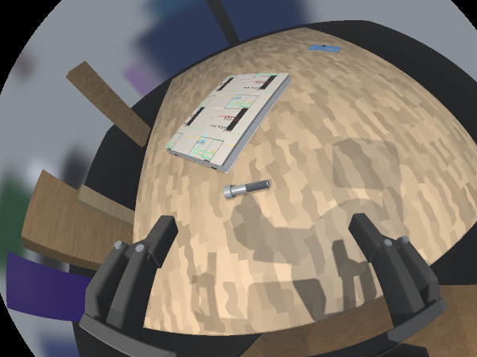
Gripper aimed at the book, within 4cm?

No.

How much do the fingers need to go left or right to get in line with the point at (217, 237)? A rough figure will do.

Close to 5cm to the left.

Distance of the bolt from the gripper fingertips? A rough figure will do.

10cm in a straight line.

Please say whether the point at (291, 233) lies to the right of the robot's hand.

Yes.

